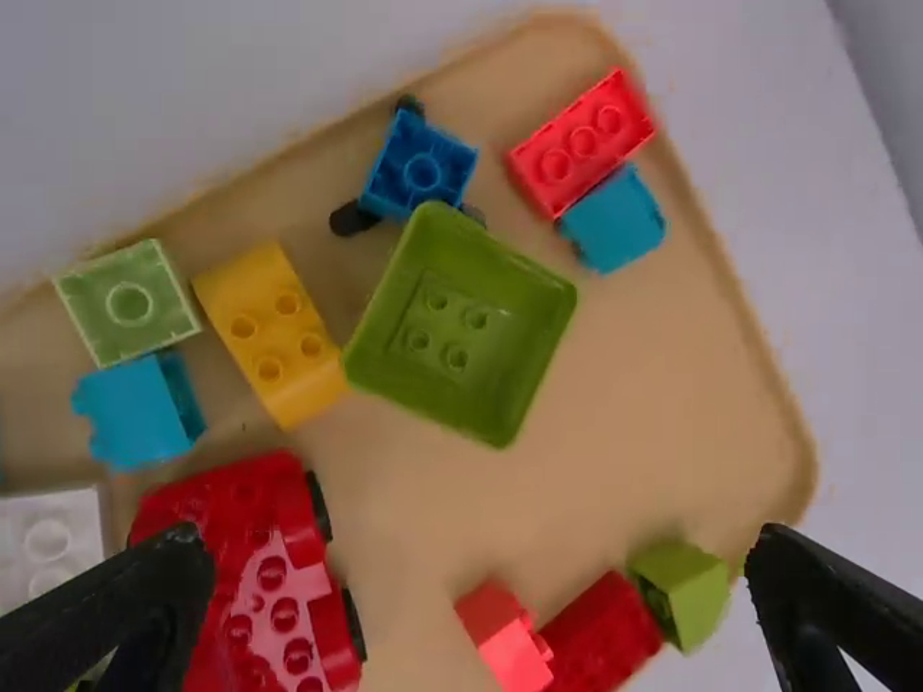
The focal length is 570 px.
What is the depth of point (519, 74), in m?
0.233
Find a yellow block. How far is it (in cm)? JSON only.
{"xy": [257, 306], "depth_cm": 19.2}
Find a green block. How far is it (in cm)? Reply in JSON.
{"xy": [126, 299], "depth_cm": 18.1}
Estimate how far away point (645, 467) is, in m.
0.264
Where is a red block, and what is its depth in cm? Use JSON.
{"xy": [568, 157], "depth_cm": 23.1}
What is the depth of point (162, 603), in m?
0.081
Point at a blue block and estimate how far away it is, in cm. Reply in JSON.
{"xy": [139, 404], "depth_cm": 17.5}
